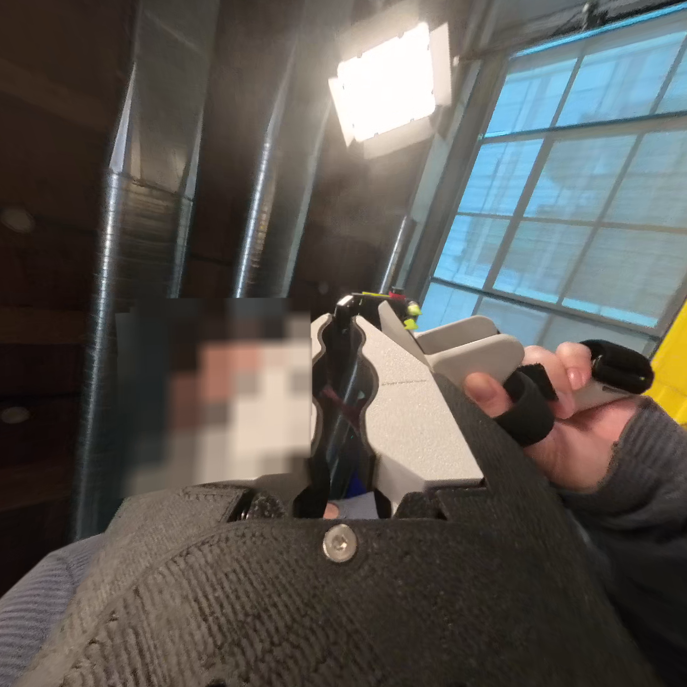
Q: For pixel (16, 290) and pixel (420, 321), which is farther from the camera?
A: Pixel (420, 321)
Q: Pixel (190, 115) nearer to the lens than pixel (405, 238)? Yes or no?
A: Yes
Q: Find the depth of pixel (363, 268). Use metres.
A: 3.16 m
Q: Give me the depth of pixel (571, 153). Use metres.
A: 2.54 m
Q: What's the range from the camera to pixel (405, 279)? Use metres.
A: 3.11 m
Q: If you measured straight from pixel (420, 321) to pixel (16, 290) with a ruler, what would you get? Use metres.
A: 3.40 m
